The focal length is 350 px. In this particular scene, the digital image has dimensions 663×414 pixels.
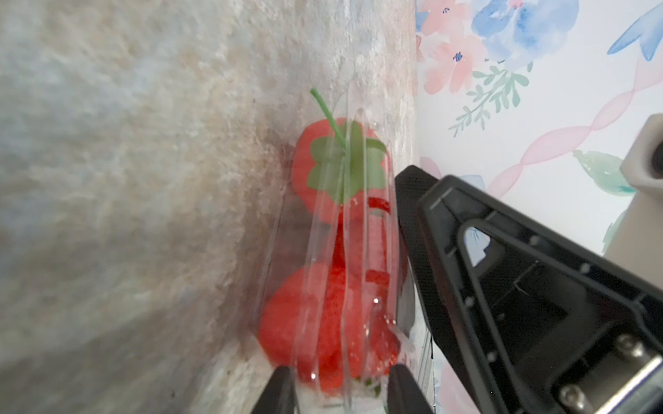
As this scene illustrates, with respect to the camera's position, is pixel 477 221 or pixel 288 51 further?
pixel 288 51

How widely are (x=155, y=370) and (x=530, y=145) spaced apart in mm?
552

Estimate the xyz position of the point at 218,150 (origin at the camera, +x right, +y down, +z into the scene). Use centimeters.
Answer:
(-3.4, -1.6, 10.5)

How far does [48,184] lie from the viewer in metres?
0.064

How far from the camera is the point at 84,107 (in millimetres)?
69

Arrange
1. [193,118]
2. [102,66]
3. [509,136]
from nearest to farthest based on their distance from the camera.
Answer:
[102,66], [193,118], [509,136]

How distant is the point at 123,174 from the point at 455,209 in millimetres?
88

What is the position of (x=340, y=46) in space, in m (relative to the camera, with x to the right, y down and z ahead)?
(0.005, -0.088, 0.198)

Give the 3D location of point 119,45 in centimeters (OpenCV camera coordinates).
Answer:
(-4.6, -3.3, 7.4)

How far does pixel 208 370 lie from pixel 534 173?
53.8cm

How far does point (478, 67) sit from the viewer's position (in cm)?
50.9

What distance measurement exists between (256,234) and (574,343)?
107mm

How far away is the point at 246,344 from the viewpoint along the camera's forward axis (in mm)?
120

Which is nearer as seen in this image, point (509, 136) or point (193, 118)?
point (193, 118)

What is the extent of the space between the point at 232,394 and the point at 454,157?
0.507m

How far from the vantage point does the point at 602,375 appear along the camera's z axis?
0.103 m

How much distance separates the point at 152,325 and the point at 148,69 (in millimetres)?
57

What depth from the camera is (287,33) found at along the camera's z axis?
0.142 meters

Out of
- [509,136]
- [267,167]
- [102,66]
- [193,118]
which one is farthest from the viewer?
[509,136]

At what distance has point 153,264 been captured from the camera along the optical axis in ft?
0.280

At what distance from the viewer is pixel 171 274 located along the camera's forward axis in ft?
0.297

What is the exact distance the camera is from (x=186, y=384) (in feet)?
0.316

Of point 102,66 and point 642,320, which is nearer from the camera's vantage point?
point 102,66
